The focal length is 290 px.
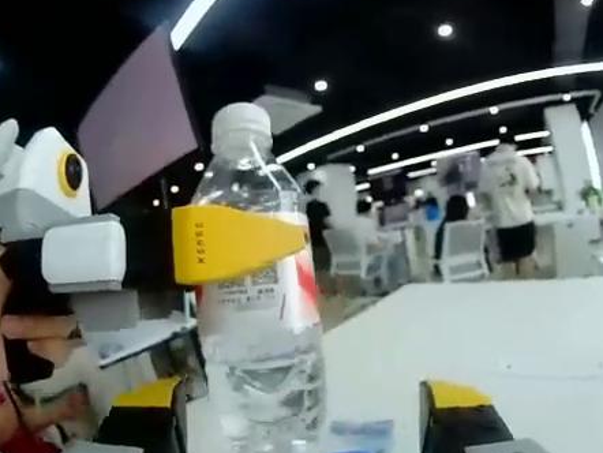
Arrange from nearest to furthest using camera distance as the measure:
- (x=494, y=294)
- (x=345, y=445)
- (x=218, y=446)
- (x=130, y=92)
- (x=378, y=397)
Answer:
(x=345, y=445) < (x=218, y=446) < (x=378, y=397) < (x=130, y=92) < (x=494, y=294)

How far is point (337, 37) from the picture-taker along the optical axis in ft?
8.309

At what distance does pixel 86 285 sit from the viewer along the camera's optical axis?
0.075m

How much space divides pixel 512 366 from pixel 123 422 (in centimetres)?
56.4

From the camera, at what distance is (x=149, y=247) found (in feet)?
0.291

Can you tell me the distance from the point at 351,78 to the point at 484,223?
7.777 ft

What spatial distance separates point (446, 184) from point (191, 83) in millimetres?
3076

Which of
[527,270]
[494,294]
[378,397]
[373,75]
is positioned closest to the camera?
[378,397]

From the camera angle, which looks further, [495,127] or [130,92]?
[495,127]

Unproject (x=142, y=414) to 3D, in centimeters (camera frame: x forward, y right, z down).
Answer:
(6.9, -5.2, 5.9)

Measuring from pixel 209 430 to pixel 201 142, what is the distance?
21.31 inches

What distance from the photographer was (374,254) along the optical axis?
307.8cm

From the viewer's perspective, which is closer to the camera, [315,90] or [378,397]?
[378,397]

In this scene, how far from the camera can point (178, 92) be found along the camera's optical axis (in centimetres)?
52.9

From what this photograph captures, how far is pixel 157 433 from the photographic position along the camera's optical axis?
0.061 m

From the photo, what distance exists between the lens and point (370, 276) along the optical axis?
2.944 meters

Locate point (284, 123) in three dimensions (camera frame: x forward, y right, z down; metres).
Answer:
(3.633, -0.220, -1.356)

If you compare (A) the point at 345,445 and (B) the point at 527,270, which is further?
(B) the point at 527,270

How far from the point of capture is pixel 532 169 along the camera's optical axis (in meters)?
1.950

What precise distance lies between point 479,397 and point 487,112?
19.202ft

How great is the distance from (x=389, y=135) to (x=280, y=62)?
3.005 m

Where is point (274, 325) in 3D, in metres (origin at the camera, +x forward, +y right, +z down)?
(0.111, -0.011, 0.039)

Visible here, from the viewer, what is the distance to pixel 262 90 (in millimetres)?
2968
